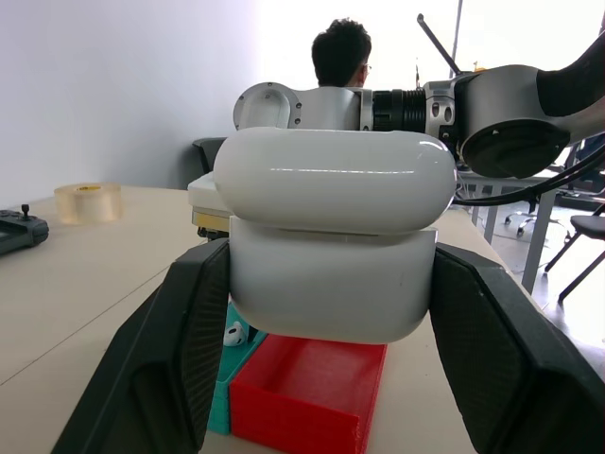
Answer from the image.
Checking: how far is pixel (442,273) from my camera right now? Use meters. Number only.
0.089

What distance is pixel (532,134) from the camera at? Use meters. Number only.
0.257

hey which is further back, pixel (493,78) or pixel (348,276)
pixel (493,78)

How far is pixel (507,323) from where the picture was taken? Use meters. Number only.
0.062

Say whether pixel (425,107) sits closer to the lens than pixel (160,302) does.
no

